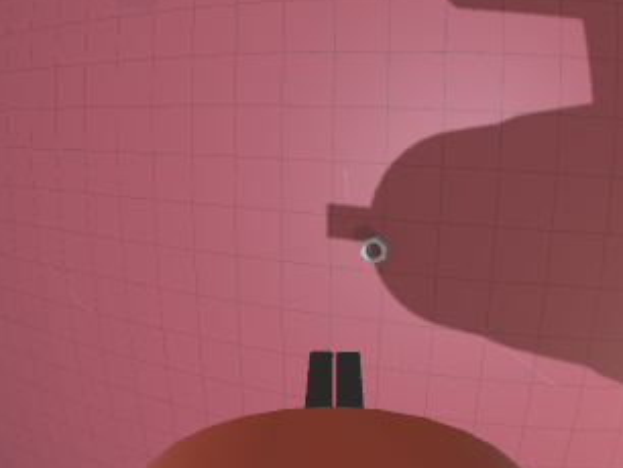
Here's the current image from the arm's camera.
Of the pair the nut seen at [371, 257] and the spot at [253, 383], the one farther out is the spot at [253, 383].
Measured from the camera, the spot at [349, 125] is twenty-one centimetres away.
The spot at [426, 379] lies at roughly twenty-two centimetres from the camera.
Along the camera's viewing axis, the spot at [188, 98] is twenty-three centimetres out.
